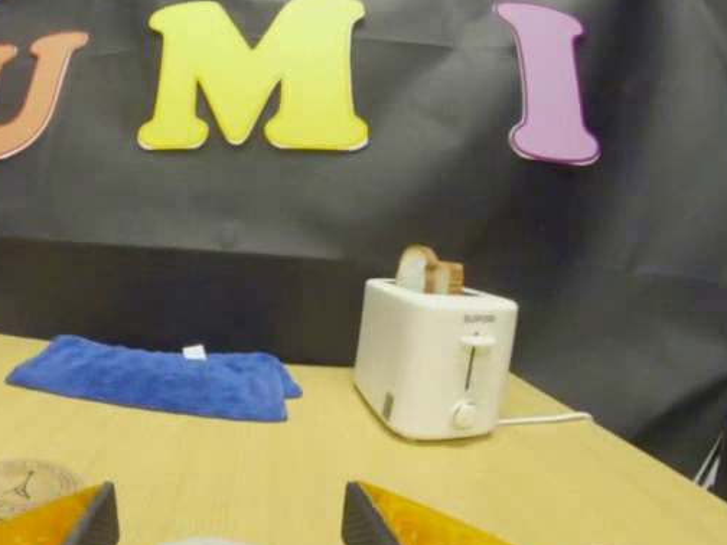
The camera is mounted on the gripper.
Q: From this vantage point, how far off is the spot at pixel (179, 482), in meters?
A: 0.306
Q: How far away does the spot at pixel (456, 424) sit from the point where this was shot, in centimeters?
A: 44.2
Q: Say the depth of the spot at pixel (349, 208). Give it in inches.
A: 26.0
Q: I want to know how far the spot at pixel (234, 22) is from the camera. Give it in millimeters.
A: 645
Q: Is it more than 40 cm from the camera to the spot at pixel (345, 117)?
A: Yep
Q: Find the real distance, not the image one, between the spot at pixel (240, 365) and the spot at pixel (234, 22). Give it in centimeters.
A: 63.2
